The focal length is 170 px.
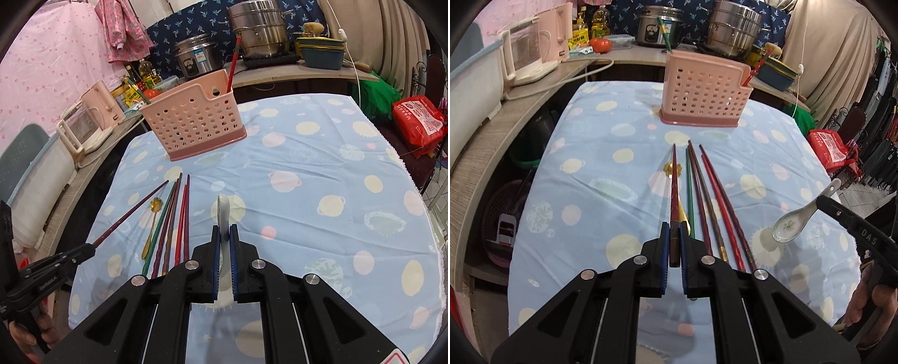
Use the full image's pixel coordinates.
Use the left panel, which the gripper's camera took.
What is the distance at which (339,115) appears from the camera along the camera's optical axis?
12.57 inches

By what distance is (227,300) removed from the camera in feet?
0.554

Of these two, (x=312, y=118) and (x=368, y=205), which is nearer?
(x=368, y=205)

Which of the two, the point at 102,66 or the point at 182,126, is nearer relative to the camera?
the point at 182,126

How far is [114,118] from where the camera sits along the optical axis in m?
0.638

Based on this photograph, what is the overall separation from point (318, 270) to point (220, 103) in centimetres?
30.9

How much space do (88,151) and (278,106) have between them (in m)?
0.727

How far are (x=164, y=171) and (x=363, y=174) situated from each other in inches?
15.43

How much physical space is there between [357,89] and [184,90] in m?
0.824

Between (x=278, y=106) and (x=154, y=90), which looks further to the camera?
(x=154, y=90)

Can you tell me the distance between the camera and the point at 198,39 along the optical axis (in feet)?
2.198

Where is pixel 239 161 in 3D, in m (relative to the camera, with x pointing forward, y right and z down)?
(0.313, 0.027, -0.048)

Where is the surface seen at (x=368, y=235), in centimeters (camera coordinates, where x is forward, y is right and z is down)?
(15.5, 17.9, 5.8)

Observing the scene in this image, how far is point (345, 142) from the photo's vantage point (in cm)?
26.1

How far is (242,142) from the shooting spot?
1.152ft

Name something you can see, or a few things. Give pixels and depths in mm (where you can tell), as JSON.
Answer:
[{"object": "steel pot", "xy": [259, 28]}, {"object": "pink kettle", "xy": [92, 120], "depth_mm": 542}, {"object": "white ceramic spoon", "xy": [223, 215]}, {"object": "cloth", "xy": [175, 221], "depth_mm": 271}, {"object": "rice cooker", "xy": [198, 57], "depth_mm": 729}, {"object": "red chopstick", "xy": [233, 64], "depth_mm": 273}]

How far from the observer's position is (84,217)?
2.042 feet

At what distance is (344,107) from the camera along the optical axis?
339mm
